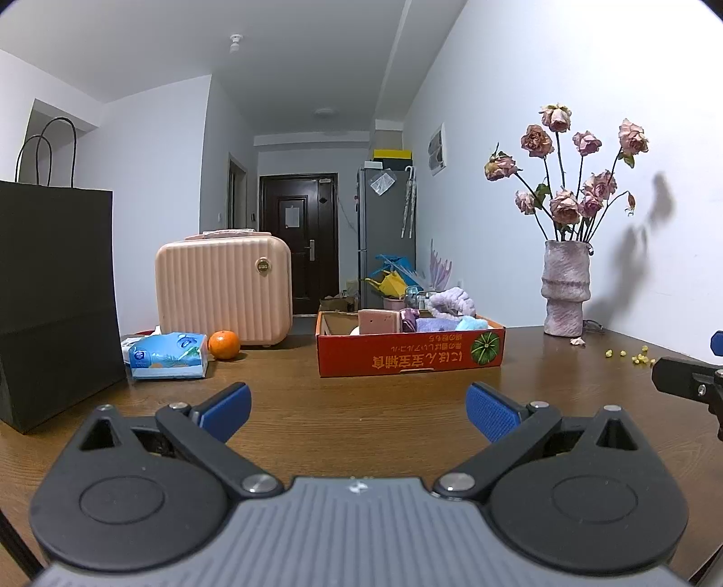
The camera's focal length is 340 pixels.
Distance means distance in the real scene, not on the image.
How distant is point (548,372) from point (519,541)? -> approximately 22.5 in
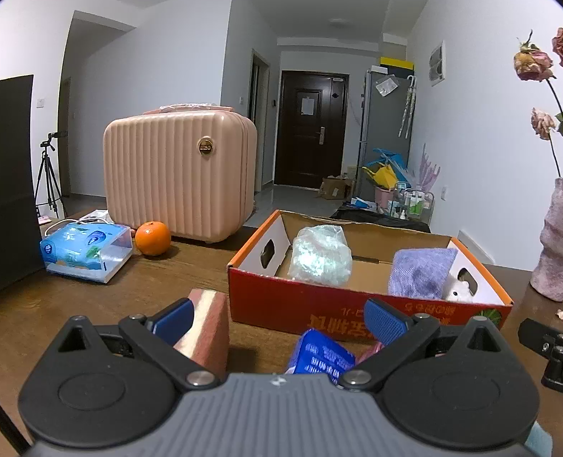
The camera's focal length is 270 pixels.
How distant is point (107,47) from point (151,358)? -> approximately 164.1 in
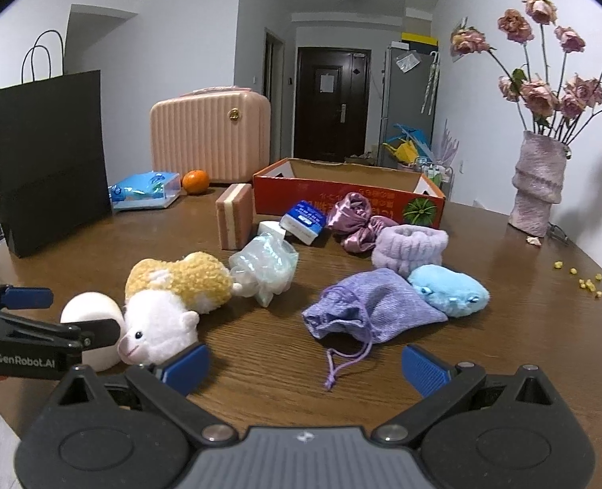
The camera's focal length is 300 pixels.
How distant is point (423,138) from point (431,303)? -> approximately 104.0 in
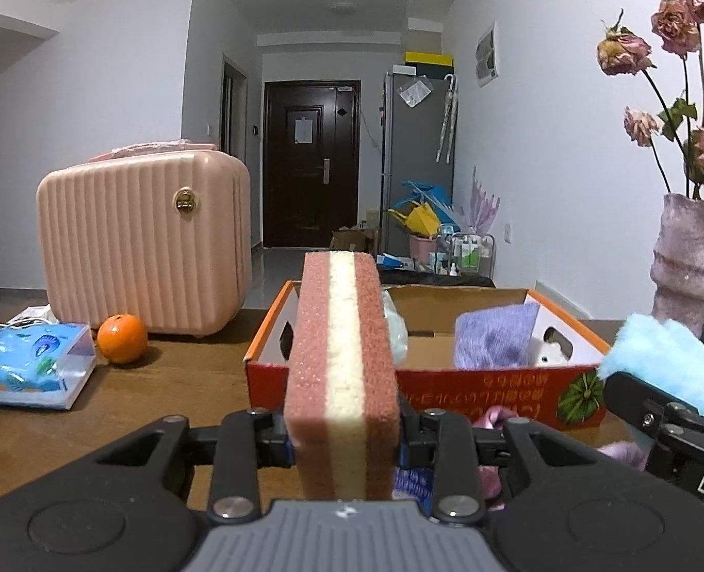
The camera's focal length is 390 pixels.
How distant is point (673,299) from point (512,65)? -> approximately 64.1 in
